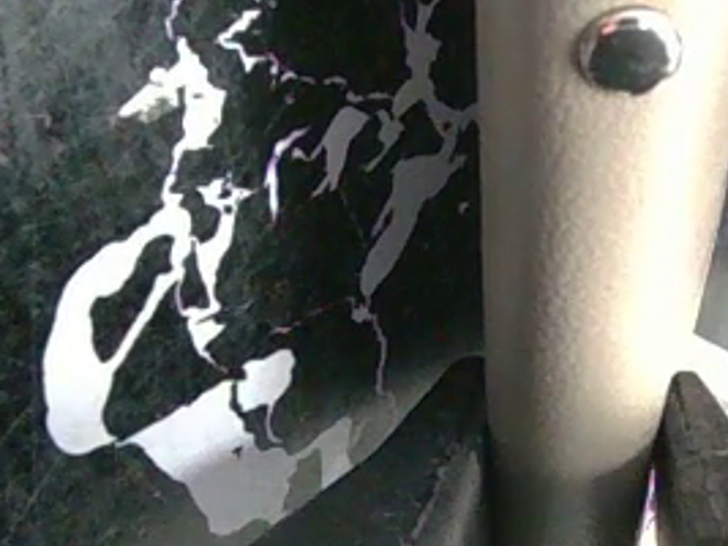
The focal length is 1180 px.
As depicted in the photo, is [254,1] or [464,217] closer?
[254,1]

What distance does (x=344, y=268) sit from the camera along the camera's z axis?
12.4 cm

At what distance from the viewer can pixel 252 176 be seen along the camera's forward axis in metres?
0.106

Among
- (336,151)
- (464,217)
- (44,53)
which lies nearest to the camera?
(44,53)

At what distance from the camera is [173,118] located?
0.312 feet

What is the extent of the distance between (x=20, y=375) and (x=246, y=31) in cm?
3.1

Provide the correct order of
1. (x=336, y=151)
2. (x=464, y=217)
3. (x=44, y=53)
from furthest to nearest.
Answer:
(x=464, y=217), (x=336, y=151), (x=44, y=53)

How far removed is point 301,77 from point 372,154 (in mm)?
16

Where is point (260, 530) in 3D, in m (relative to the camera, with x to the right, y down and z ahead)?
(-0.011, 0.028, 0.134)

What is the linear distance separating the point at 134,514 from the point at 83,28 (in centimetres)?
4.9

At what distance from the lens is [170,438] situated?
0.114 metres

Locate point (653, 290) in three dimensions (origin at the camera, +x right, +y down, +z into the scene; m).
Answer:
(0.024, 0.001, 0.096)

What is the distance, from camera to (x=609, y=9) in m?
0.076

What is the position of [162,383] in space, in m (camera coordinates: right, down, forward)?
(-0.017, 0.010, 0.109)

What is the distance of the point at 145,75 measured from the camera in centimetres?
9.1

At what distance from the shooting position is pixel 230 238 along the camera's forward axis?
0.107 metres

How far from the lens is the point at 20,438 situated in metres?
0.098

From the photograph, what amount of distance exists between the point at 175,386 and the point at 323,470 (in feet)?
0.109

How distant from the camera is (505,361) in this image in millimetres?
106

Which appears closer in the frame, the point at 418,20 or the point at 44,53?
the point at 44,53

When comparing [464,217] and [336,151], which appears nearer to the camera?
[336,151]

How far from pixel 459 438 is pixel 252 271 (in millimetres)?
25
